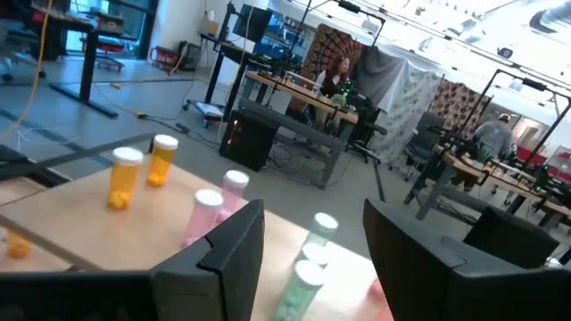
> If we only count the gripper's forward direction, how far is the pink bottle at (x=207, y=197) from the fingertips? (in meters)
0.142m
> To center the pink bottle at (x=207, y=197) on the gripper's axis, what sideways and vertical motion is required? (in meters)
0.089m left; 0.071m down
